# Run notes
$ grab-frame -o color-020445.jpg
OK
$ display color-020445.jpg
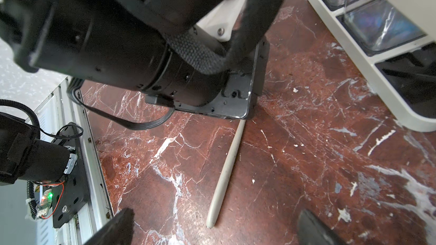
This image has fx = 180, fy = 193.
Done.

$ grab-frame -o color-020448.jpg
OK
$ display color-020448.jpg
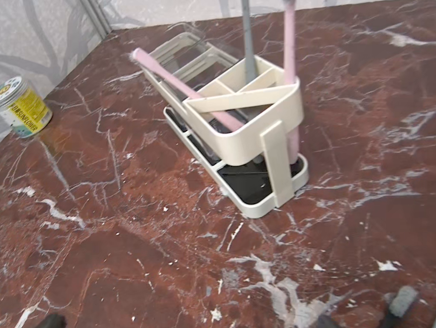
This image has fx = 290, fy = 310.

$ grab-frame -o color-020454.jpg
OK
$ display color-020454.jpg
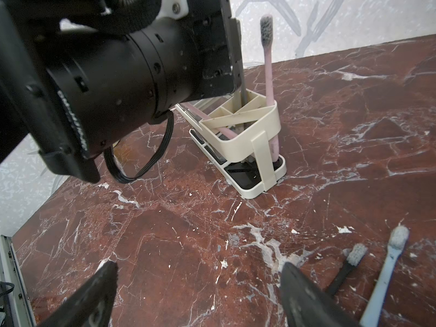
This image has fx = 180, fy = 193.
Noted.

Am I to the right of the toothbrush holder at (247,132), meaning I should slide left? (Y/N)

N

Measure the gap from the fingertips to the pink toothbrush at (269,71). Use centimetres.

~18.1 centimeters

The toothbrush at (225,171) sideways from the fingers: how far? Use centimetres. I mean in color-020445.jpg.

Right by 1.3 centimeters

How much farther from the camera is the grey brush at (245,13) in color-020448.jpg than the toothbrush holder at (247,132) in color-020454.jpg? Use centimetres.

4.2 centimeters

